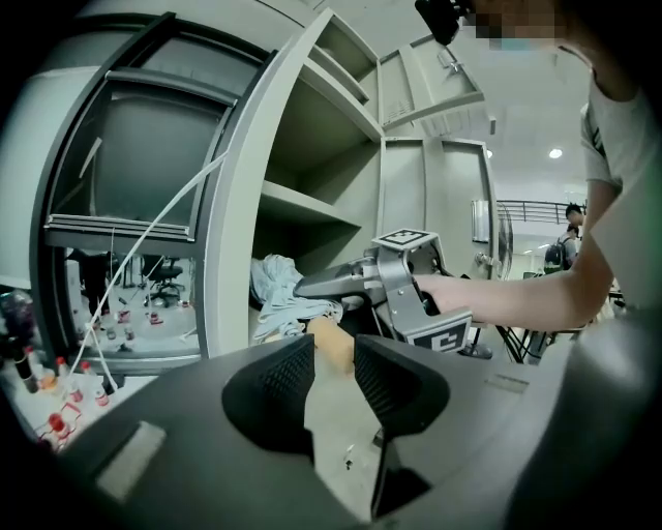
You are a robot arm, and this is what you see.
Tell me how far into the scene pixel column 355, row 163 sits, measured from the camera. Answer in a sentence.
Pixel column 355, row 163 is at a depth of 390 mm.
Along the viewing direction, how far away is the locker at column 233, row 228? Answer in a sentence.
The image puts the locker at column 233, row 228 at a depth of 128 mm.
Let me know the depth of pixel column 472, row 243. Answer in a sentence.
The camera sees pixel column 472, row 243 at a depth of 253 mm.
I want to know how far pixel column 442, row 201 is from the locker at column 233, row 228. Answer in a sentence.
Taking depth into account, pixel column 442, row 201 and the locker at column 233, row 228 are 356 mm apart.
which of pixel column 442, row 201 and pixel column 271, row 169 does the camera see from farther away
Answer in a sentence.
Ranking pixel column 442, row 201 and pixel column 271, row 169 by depth, the farther comes out as pixel column 271, row 169.
